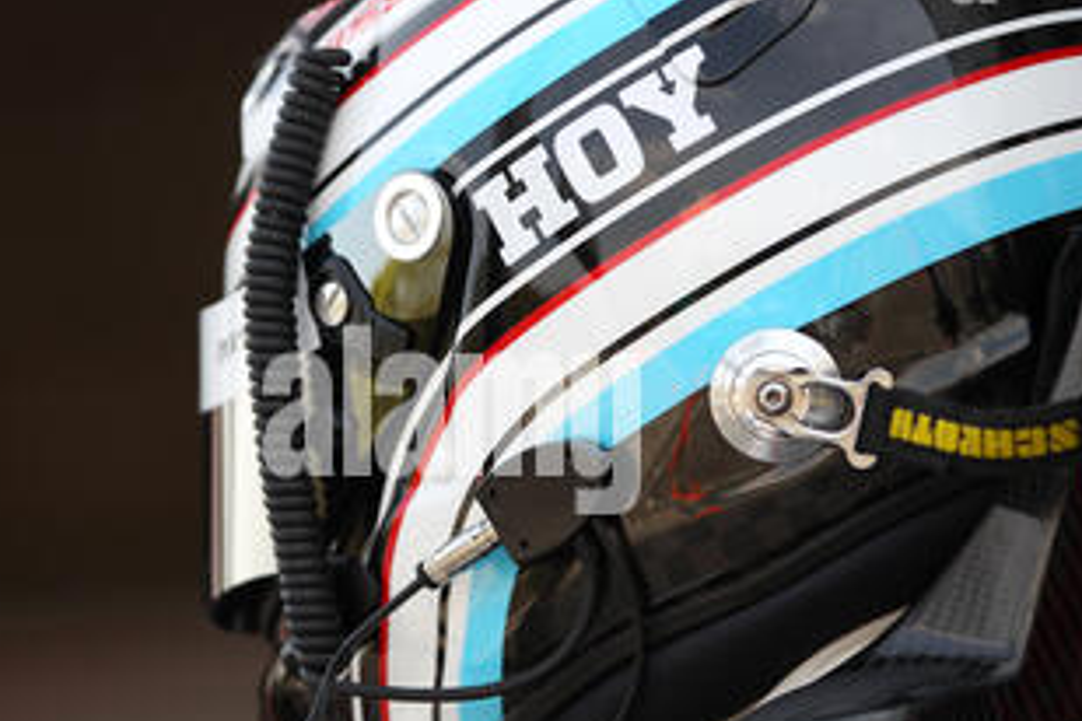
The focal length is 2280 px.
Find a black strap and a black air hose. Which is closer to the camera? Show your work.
Black strap: pixel (989, 432), depth ≈ 60.3 cm
Black air hose: pixel (281, 337), depth ≈ 67.1 cm
Comparison: 60.3 < 67.1
Closer: black strap
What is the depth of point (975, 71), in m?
0.62
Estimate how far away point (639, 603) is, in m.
0.64
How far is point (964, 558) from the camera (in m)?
0.62
